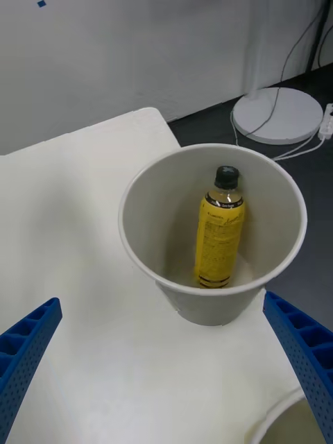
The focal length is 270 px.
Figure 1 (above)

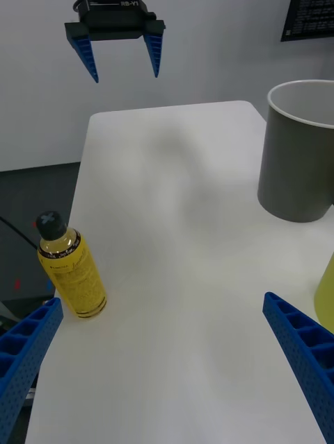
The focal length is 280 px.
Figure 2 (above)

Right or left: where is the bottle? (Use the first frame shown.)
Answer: Right.
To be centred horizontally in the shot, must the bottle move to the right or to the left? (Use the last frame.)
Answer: Right.
